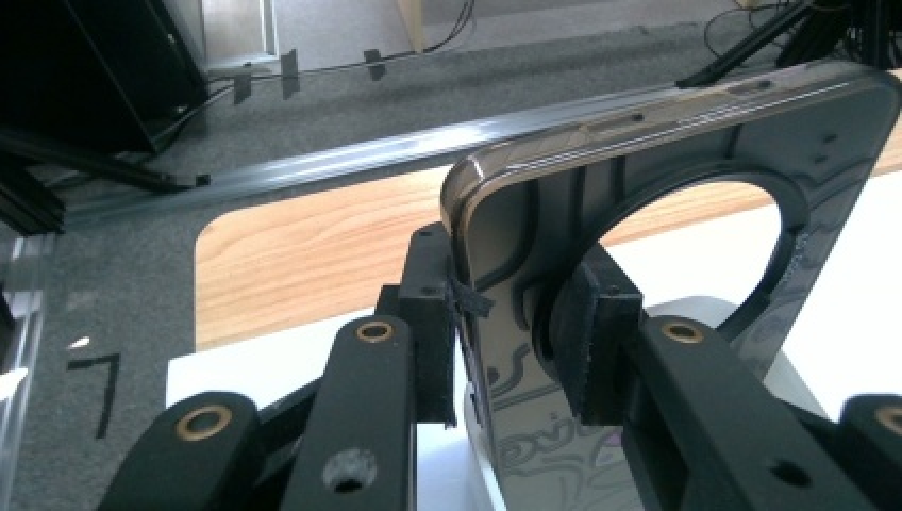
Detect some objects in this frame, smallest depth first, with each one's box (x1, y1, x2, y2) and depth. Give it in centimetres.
- aluminum rail: [0, 234, 55, 509], 104.1 cm
- aluminum rail: [66, 85, 679, 226], 117.9 cm

